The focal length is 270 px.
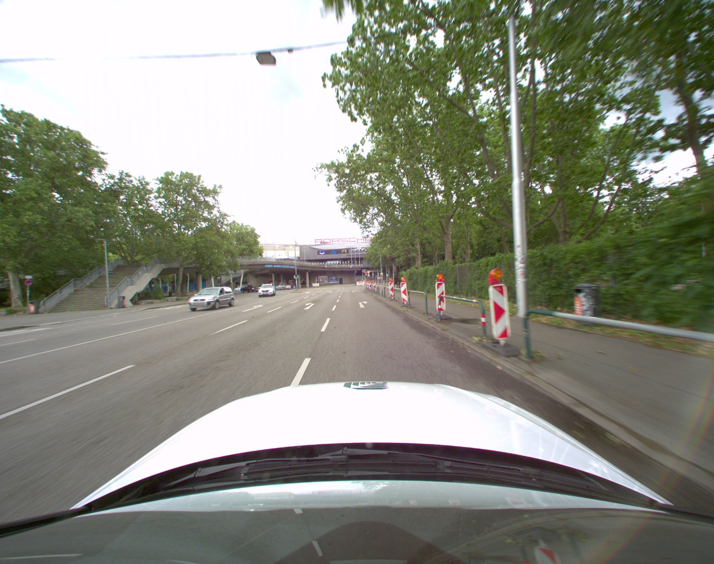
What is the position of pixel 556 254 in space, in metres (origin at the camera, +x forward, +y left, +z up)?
(8.57, -6.22, 0.83)

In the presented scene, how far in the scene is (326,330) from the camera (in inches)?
332

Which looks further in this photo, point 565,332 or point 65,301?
point 65,301

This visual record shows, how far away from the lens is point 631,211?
1001 centimetres

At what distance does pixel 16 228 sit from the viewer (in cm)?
2136

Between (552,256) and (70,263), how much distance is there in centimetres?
4341

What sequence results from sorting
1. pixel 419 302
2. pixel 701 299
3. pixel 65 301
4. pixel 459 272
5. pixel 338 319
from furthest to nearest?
1. pixel 65 301
2. pixel 459 272
3. pixel 419 302
4. pixel 338 319
5. pixel 701 299

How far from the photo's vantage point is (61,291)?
27.5 meters

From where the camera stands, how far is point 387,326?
8.90 meters

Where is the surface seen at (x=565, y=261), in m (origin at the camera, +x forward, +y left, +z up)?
(8.31, -6.33, 0.58)

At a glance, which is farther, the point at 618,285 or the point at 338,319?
the point at 338,319

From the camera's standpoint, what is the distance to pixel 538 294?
31.4 ft

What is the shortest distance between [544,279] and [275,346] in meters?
8.80

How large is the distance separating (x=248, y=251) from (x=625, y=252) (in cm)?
8134

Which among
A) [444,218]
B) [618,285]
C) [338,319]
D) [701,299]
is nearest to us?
[701,299]

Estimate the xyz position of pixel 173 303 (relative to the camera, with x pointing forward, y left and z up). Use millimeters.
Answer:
(29730, 20974, -2516)

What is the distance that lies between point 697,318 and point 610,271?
1879mm

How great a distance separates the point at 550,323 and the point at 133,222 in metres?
44.7

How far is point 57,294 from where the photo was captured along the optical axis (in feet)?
76.2

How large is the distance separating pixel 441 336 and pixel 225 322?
8497 mm

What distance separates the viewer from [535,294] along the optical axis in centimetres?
978

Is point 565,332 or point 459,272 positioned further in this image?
point 459,272

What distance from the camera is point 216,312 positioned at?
1562 cm
